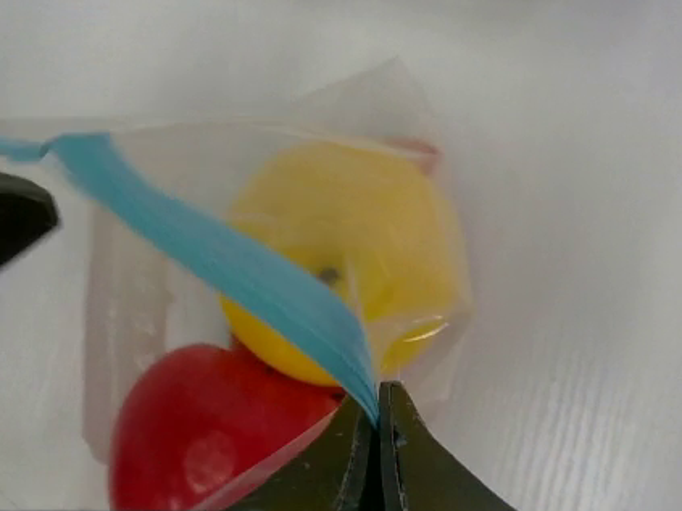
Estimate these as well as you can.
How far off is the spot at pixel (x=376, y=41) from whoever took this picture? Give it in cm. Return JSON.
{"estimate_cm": 31.8}

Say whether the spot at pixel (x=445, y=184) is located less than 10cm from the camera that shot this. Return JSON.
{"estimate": false}

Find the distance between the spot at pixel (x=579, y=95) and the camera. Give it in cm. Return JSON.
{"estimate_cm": 30.0}

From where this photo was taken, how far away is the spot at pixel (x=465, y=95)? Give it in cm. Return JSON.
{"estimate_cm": 30.7}

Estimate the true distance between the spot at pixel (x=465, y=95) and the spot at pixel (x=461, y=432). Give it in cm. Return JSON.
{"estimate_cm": 16.0}

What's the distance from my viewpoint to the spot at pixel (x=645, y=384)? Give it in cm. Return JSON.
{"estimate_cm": 27.3}

